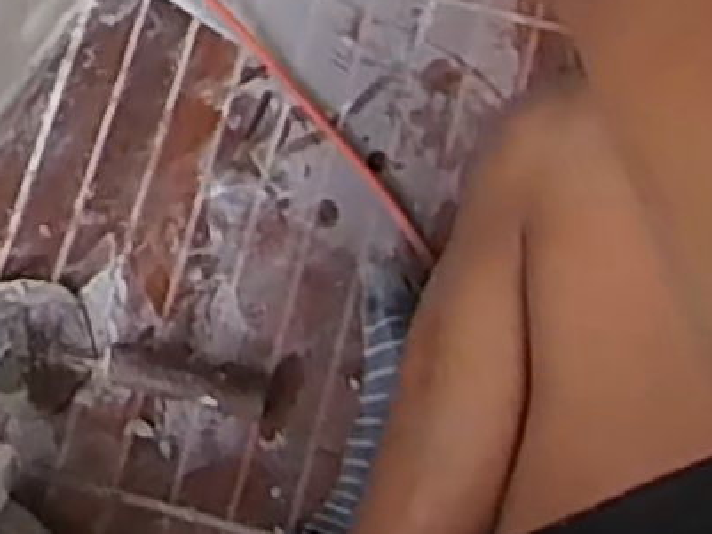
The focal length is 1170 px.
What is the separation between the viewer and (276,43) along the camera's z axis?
0.861m

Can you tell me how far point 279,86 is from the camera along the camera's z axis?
852mm

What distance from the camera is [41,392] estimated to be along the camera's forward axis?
2.576 ft

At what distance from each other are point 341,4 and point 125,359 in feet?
1.037

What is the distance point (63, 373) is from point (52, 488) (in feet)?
0.257

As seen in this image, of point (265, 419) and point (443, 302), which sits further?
point (265, 419)

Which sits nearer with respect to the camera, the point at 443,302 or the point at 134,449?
the point at 443,302

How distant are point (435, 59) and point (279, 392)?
0.271 meters

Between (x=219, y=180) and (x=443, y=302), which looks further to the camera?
(x=219, y=180)

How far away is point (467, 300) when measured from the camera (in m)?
0.642

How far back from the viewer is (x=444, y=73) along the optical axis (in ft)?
2.831

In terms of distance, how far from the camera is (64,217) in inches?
32.29

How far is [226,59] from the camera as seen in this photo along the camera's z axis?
85.8cm

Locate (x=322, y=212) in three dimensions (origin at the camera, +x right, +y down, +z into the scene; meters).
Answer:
(-0.025, -0.039, 0.835)

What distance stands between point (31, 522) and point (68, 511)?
0.121 feet

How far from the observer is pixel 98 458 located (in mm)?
789

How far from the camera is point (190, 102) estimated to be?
846 mm

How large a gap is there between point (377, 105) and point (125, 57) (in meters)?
0.189

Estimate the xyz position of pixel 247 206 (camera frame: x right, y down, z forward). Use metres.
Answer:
(-0.078, -0.043, 0.832)

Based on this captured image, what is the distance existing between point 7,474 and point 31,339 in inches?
4.56

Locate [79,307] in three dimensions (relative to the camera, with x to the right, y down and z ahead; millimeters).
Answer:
(-193, 28, 802)
